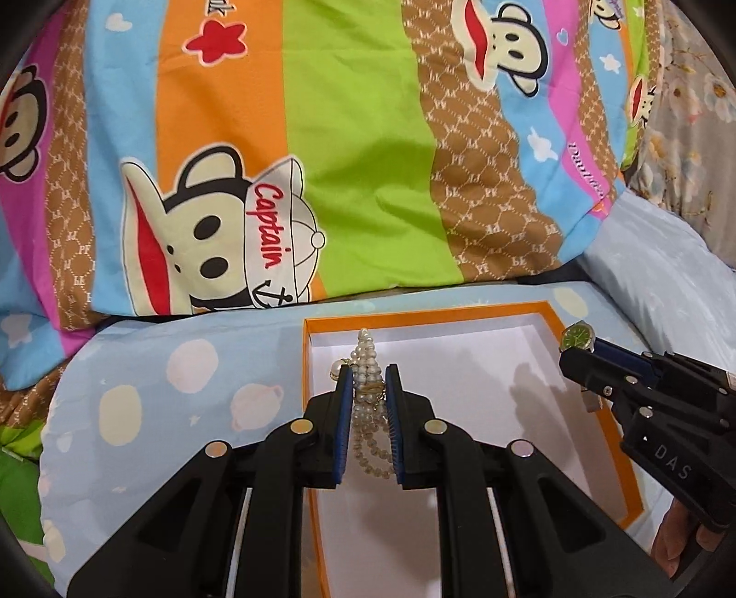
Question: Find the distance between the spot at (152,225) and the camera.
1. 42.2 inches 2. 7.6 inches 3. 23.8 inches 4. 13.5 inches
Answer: 2.

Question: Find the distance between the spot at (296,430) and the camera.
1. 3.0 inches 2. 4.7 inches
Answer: 1.

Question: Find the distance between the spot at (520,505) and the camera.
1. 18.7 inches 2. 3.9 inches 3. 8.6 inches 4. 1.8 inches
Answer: 4.

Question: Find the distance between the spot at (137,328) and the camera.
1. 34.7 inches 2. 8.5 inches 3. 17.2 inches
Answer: 2.

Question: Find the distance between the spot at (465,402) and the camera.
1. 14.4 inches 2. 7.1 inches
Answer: 2.

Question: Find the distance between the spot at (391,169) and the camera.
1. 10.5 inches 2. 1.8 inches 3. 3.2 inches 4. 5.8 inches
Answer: 1.

